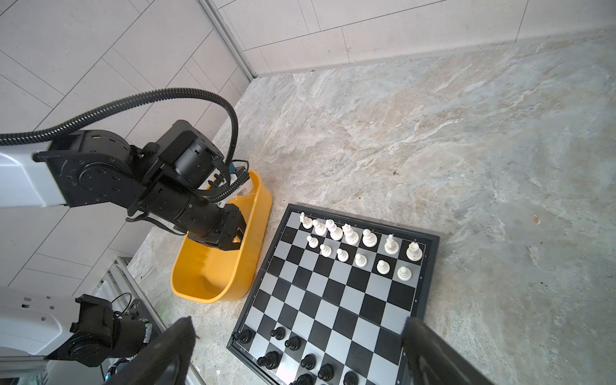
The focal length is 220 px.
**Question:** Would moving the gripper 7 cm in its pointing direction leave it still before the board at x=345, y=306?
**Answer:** yes

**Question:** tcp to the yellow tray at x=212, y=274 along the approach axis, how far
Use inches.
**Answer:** 11.3 in

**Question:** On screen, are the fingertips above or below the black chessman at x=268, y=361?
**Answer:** above

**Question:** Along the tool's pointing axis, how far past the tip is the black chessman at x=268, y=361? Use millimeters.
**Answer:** 116 mm

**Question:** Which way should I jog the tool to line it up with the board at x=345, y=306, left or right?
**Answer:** right

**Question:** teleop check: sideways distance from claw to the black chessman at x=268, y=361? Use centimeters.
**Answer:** 3.6 cm to the left

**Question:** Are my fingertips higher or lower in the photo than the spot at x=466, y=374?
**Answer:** higher

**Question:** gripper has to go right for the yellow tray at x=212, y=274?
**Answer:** no

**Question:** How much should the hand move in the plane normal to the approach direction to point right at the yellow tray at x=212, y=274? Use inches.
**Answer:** 6.8 in to the left / 9.3 in down

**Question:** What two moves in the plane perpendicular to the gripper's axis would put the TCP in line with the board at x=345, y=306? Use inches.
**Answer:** 2.7 in to the right / 6.3 in down

